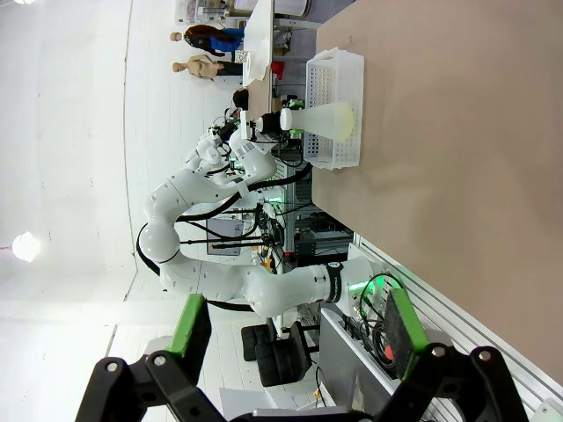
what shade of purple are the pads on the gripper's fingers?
they're green, not purple
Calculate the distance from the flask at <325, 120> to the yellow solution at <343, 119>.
5.2cm
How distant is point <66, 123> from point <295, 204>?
332.0cm
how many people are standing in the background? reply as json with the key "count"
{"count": 2}
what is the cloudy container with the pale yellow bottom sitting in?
it's sitting in a white plastic basket with holes in its sides.
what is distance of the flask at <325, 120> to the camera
74.4cm
